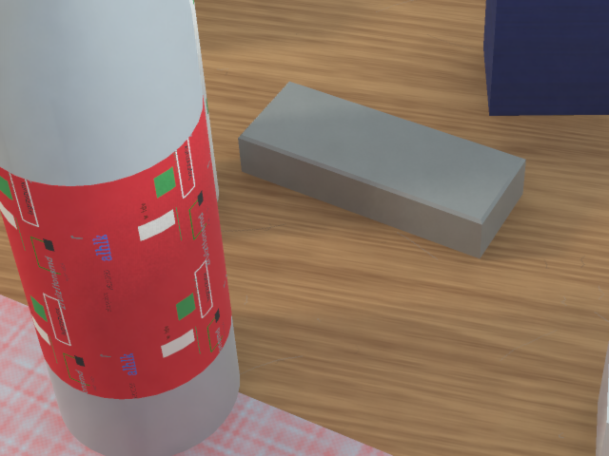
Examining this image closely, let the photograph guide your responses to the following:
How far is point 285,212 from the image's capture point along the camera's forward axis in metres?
0.620

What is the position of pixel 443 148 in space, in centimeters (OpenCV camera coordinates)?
(6.5, -3.7, 61.0)

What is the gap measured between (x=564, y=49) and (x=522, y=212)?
0.083 m

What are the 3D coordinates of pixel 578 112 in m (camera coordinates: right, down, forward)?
(0.137, -0.058, 0.657)

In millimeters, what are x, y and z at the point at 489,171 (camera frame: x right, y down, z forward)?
(84, -26, 597)

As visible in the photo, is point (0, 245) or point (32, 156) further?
point (0, 245)

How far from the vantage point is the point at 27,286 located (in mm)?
472

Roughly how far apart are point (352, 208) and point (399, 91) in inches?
3.68

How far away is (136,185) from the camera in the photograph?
0.422m

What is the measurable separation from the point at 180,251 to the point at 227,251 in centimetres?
15.0

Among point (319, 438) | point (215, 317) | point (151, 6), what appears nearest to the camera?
point (151, 6)

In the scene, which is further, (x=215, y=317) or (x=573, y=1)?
(x=573, y=1)

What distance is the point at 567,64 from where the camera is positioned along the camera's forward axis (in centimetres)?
63.6

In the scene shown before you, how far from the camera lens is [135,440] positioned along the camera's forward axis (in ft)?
1.682

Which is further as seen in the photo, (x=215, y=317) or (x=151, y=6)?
(x=215, y=317)

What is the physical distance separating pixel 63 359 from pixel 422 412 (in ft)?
0.483

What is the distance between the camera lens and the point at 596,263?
0.587m

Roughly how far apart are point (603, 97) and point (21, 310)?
0.299 metres

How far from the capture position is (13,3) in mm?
382

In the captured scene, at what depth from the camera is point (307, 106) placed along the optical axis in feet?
2.086

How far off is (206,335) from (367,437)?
3.26 inches

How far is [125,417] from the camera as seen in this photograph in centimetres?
50.2

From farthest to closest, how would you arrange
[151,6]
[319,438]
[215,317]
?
1. [319,438]
2. [215,317]
3. [151,6]
